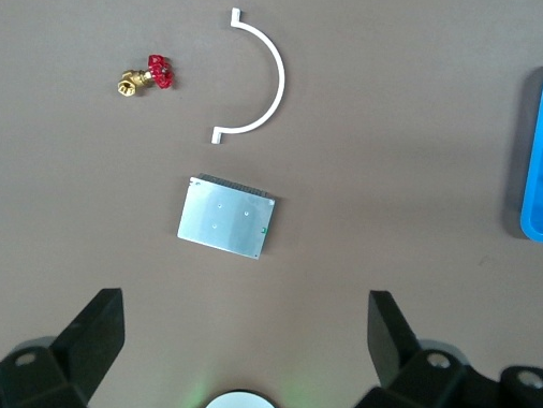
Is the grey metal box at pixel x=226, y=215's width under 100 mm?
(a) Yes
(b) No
b

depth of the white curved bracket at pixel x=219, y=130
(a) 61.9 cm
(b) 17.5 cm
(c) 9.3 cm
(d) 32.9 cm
a

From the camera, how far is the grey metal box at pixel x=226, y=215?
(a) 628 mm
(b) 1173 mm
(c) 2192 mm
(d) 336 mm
a

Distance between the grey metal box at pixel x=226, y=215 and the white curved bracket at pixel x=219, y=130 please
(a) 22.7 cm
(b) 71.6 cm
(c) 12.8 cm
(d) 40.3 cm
c

